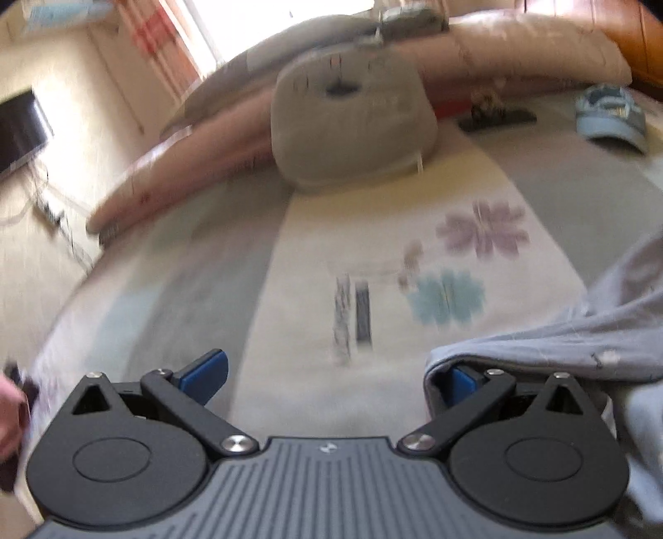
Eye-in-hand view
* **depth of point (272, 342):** 31 centimeters
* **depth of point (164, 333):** 40 centimeters
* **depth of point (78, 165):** 134 centimeters
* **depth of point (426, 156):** 46 centimeters
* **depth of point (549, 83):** 51 centimeters
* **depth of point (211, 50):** 184 centimeters
